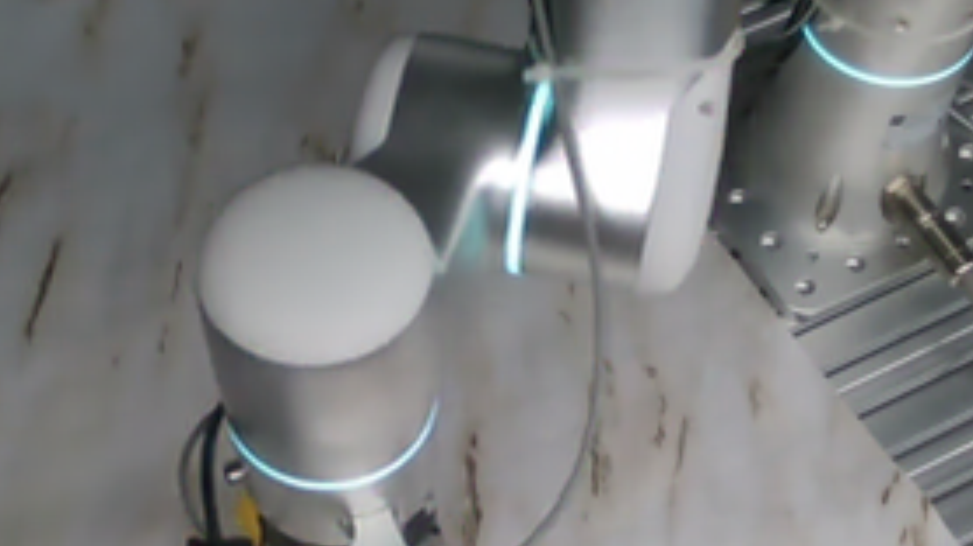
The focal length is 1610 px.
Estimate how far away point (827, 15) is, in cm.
106.9
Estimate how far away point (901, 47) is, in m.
1.05
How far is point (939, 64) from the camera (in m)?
1.07
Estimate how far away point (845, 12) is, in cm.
105.2
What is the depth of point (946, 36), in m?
1.05
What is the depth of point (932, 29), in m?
1.04
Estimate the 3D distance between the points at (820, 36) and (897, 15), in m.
0.07
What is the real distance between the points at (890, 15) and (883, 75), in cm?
5.3
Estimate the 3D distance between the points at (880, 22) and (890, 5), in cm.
1.7
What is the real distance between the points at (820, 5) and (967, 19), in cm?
9.5
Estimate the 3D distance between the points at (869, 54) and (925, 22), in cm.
4.5
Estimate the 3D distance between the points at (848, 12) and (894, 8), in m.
0.03
